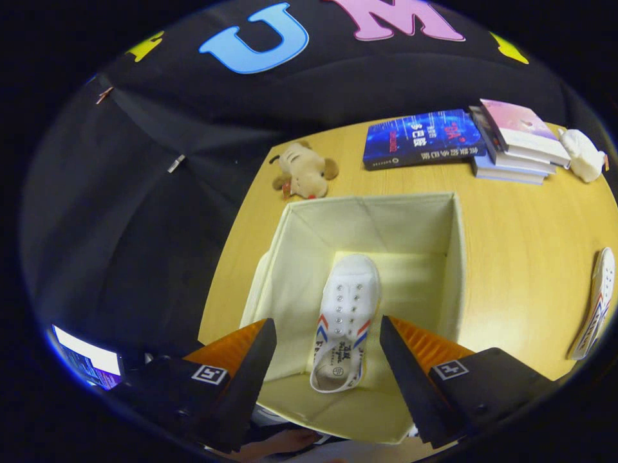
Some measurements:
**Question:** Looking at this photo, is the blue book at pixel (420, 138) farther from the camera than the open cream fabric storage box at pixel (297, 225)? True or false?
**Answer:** True

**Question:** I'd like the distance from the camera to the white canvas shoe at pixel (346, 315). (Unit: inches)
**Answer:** Approx. 10.4 in

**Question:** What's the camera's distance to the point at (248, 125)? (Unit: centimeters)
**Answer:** Approx. 73.6 cm

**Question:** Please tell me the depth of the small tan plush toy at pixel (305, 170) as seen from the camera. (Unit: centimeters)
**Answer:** Approx. 49.9 cm

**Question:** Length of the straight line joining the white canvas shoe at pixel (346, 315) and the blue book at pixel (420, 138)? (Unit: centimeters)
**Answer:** Approx. 41.1 cm

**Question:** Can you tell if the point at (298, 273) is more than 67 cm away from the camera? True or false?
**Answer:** False

